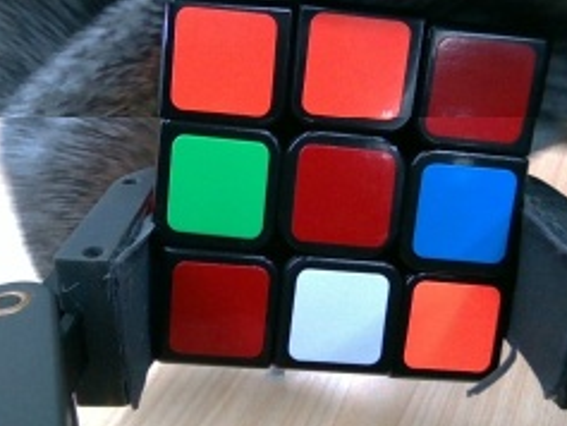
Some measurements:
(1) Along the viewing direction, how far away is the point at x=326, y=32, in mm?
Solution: 78 mm
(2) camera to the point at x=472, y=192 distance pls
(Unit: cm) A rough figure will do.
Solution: 8 cm
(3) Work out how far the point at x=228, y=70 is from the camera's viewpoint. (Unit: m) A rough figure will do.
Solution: 0.08 m
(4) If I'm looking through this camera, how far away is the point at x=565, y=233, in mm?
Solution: 78 mm
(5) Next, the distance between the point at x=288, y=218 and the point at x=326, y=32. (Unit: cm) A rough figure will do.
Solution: 3 cm
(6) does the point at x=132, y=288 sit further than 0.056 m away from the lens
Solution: yes
